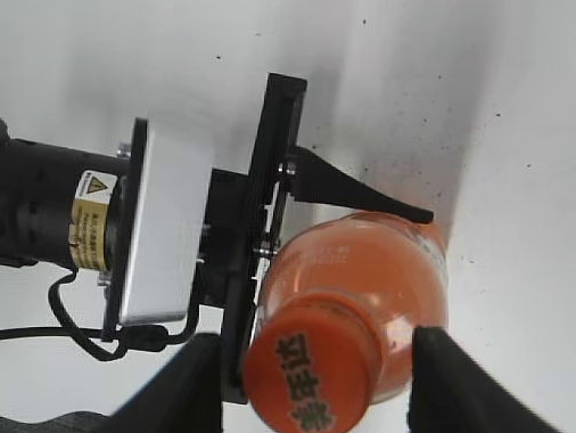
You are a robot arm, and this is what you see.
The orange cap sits 0.2 in from the gripper's fingertips.
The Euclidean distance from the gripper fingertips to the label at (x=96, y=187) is 6.5 in.
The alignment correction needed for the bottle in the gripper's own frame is 0.3 in to the right and 0.3 in up.
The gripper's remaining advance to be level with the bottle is 0.8 in.
